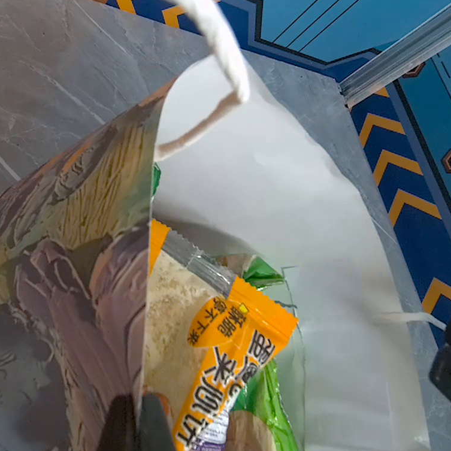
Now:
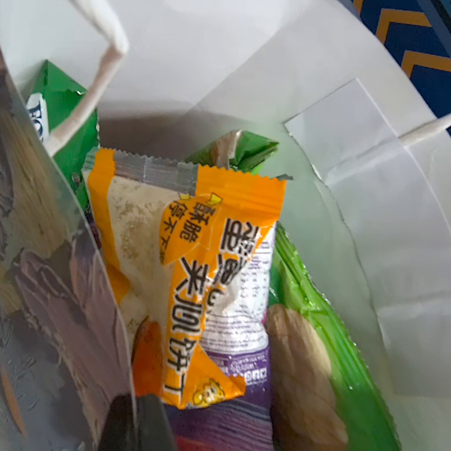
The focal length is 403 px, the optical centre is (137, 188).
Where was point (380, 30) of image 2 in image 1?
[378, 167]
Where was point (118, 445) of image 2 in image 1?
on the gripper
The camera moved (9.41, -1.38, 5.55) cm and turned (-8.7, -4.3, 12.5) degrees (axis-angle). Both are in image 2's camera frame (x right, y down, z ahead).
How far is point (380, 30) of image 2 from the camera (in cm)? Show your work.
In image 1: (378, 167)
Lens distortion: small, but non-square pixels can throw off triangulation
Depth ≈ 72.0 cm
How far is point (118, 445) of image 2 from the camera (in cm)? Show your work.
In image 1: it moves with the camera, so can't triangulate
Depth ≈ 7.6 cm
